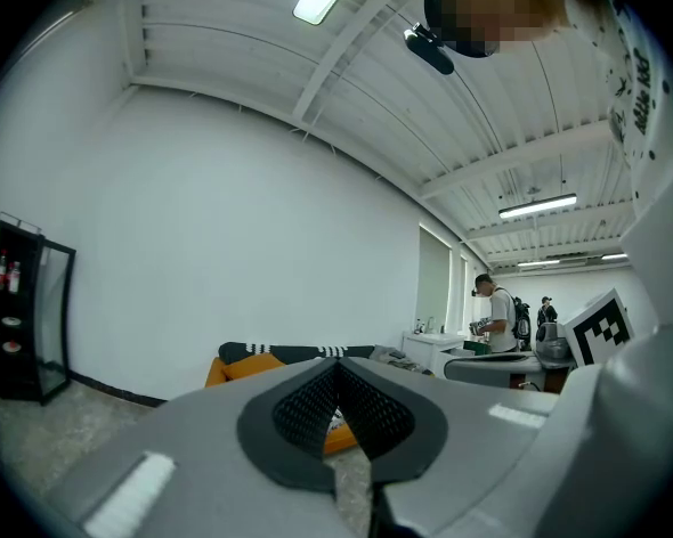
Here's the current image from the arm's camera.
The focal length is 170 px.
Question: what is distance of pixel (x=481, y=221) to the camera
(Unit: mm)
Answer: 2727 millimetres

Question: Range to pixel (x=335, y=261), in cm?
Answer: 161.4 centimetres

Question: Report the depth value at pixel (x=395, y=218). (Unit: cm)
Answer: 217.3 centimetres

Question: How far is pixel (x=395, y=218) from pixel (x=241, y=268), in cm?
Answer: 190.7 centimetres

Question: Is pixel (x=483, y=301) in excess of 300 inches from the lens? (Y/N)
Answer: N

